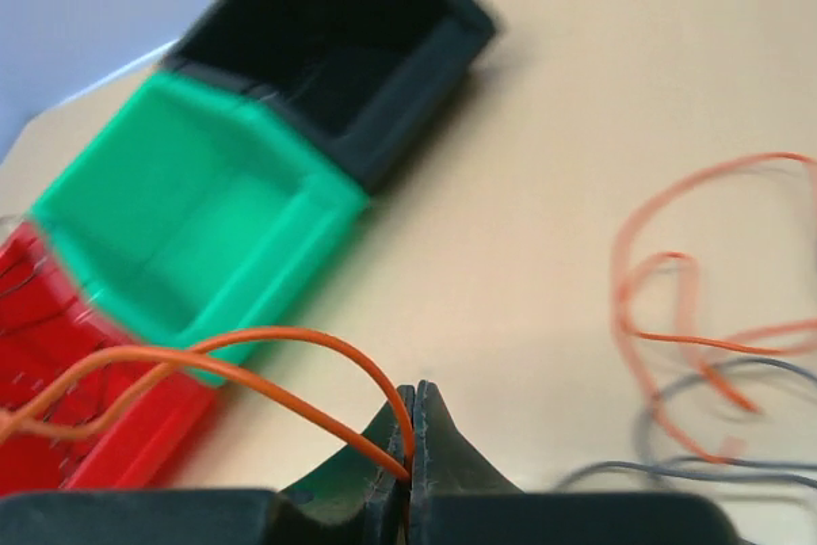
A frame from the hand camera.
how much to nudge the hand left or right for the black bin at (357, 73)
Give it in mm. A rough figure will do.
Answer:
48 mm to the left
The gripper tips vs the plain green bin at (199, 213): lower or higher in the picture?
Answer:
lower
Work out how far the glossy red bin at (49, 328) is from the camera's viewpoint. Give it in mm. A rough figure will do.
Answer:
341 mm
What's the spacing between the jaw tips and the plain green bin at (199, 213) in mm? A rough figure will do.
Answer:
297 mm
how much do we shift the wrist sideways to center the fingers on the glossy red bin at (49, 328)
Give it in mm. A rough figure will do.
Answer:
243 mm to the left
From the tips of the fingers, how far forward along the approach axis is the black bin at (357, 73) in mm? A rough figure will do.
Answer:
292 mm
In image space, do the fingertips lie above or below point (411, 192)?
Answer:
below
